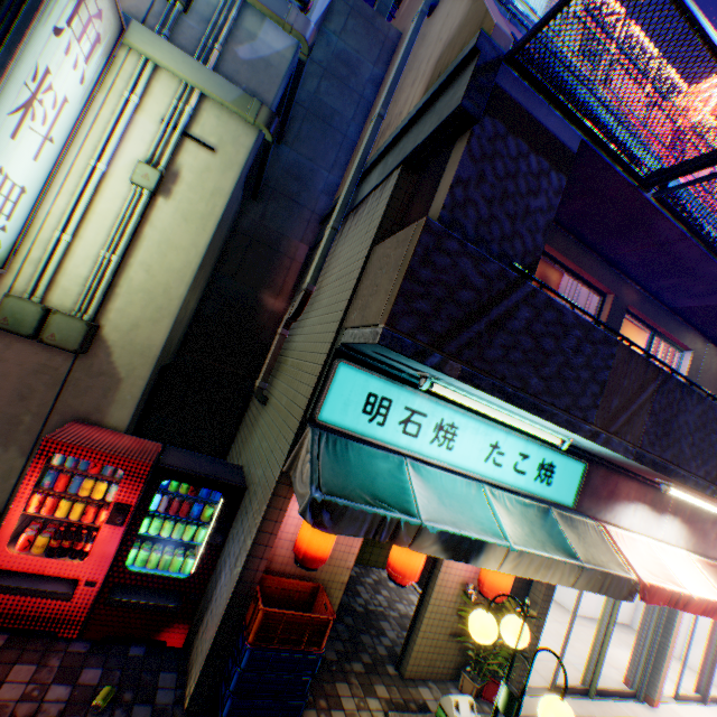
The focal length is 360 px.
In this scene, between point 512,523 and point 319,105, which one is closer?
point 512,523

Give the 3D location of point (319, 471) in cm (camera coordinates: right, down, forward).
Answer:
(-39, 112, 357)

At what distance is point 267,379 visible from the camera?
620 centimetres

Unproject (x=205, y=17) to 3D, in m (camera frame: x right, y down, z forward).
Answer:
(-2.16, -4.83, 5.07)

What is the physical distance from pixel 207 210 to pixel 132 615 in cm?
531

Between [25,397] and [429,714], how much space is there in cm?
677

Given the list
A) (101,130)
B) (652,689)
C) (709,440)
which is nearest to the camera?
(101,130)

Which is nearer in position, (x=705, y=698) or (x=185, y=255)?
(x=185, y=255)

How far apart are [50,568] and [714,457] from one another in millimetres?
8522

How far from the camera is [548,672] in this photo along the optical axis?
7.06m

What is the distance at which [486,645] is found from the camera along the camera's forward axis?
18.0 ft

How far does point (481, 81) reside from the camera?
3367 mm

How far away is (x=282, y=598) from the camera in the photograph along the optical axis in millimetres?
4590

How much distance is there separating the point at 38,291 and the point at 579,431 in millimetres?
6700

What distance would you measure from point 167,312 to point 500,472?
5.16 m

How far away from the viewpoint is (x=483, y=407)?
13.5 feet

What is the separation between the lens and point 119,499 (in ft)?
13.6

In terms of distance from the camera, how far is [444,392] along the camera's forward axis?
3906 millimetres

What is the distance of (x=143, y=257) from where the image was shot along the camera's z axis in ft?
16.2

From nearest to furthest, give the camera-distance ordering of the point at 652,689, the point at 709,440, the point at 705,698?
the point at 709,440, the point at 652,689, the point at 705,698

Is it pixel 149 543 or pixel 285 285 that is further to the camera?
pixel 285 285

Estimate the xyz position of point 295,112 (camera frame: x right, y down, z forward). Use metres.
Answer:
(-1.43, -5.54, 8.08)

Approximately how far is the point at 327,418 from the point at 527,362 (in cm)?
220
